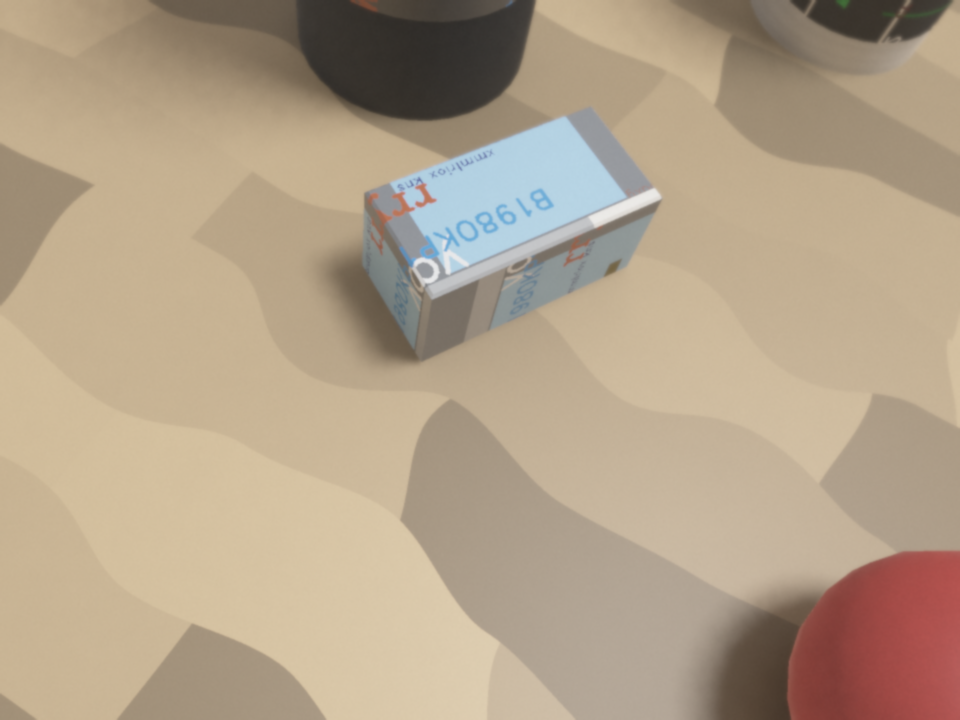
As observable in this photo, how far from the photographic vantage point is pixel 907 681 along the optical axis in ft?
0.532

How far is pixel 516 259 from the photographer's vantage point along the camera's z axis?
21.4 centimetres

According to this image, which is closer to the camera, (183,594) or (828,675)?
(828,675)

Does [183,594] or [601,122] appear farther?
[601,122]

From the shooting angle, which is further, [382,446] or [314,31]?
[314,31]

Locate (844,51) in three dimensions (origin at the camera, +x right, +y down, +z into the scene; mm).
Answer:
(127, -108, 302)

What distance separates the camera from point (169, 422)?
22.0 cm

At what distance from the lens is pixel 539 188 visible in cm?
22.4

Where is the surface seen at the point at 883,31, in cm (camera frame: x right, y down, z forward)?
(13.7, -11.1, 29.3)

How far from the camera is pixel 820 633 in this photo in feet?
0.597

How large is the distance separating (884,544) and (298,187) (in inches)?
7.58

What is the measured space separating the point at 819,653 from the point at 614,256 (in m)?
0.117

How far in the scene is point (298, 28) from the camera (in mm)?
278

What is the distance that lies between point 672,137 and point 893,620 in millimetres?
171

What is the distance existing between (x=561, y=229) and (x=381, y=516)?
85 millimetres

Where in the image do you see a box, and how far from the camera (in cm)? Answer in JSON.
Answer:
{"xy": [504, 229], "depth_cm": 21.7}

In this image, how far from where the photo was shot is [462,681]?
7.93 inches

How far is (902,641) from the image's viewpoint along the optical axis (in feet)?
0.545
